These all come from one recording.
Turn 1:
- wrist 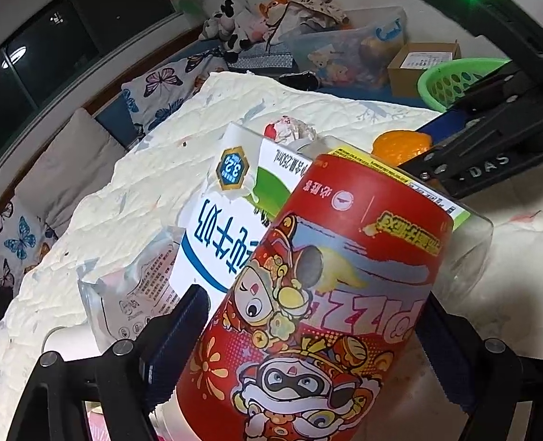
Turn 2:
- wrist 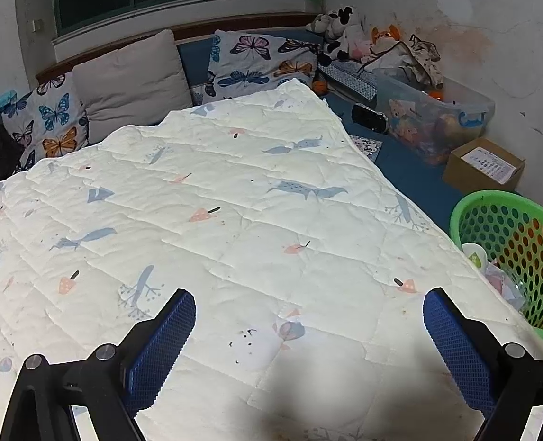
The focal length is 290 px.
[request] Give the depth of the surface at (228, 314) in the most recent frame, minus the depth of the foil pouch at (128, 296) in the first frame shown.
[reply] 6.1 centimeters
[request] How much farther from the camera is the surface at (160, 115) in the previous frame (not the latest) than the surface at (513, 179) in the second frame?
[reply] 66.0 centimeters
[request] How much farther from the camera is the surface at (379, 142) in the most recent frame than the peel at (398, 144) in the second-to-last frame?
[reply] 82.5 centimeters
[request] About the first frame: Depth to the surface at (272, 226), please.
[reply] Approx. 9.8 centimeters
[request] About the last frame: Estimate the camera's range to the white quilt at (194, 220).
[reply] Approx. 31.9 centimeters
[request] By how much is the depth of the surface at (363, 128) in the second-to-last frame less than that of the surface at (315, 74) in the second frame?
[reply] 122.1 centimeters
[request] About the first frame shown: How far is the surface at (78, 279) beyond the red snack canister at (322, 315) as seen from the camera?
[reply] Approx. 25.3 centimeters
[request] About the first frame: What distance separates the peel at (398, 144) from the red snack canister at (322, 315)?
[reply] Approx. 16.7 centimeters
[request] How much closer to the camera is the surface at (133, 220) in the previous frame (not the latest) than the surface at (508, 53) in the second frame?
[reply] 27.6 centimeters
